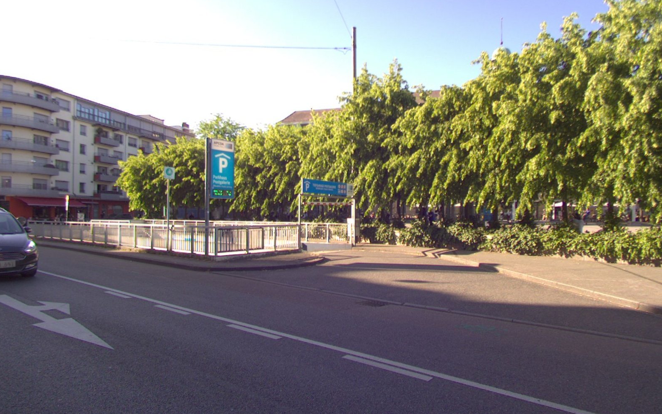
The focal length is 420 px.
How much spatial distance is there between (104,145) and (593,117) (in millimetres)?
66897

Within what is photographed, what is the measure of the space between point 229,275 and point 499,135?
32.8ft

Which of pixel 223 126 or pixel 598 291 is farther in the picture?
pixel 223 126

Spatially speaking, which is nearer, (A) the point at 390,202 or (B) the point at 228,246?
(B) the point at 228,246

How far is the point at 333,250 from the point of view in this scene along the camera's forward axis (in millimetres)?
20022

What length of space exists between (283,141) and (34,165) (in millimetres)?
35571

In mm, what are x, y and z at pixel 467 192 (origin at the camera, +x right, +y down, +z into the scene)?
(5239, -538, 16371)

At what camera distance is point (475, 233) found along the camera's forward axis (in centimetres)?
1625

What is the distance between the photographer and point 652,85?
10567 mm

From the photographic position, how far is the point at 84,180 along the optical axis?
61.2 meters

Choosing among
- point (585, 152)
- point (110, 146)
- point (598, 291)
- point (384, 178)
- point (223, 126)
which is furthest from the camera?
point (110, 146)

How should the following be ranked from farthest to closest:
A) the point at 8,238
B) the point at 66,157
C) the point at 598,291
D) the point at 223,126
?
1. the point at 66,157
2. the point at 223,126
3. the point at 8,238
4. the point at 598,291

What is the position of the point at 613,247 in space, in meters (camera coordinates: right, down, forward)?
(8.12, 1.13, 12.38)

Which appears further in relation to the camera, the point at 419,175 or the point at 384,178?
the point at 384,178

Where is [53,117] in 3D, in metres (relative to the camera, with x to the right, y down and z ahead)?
(-38.11, -11.93, 55.80)

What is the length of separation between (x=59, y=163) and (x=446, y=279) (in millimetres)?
62986

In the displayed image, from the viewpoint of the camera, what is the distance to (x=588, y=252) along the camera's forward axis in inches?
520

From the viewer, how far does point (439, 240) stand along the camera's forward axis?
17.5m

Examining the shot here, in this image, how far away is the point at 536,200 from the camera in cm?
1474

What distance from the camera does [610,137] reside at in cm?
1158

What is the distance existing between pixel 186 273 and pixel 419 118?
10.9m

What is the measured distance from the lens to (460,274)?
437 inches

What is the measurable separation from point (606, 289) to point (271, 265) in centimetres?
813
